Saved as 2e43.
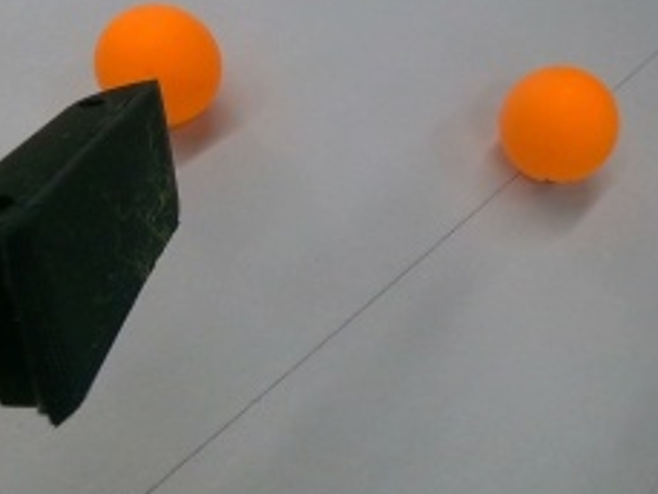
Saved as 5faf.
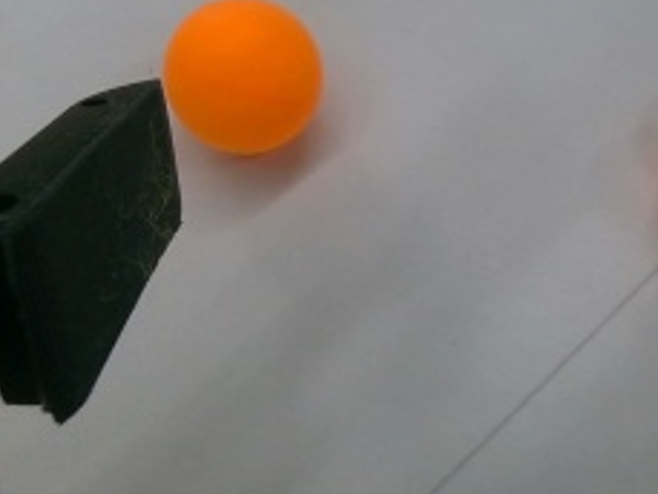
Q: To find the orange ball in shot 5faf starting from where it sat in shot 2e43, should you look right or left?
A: left
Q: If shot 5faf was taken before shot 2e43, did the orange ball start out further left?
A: yes
